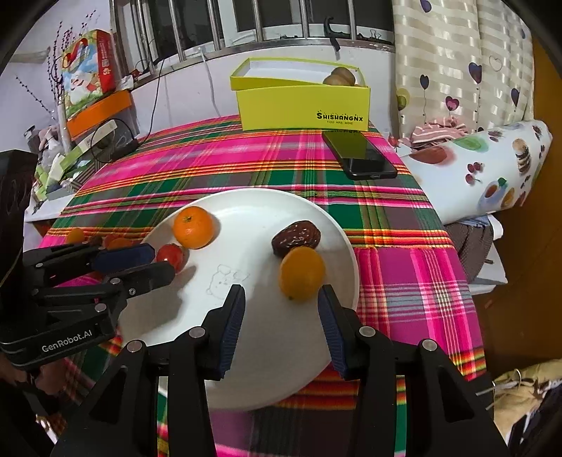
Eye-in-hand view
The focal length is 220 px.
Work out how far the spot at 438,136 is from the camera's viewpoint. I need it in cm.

approx. 42.8 cm

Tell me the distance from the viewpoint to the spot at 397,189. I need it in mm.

approx. 239 mm

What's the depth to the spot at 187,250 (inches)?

approx. 7.7 in

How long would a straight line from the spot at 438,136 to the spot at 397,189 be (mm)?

approx. 406 mm

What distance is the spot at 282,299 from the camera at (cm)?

approx. 15.5 cm

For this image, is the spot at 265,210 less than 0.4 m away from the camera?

yes

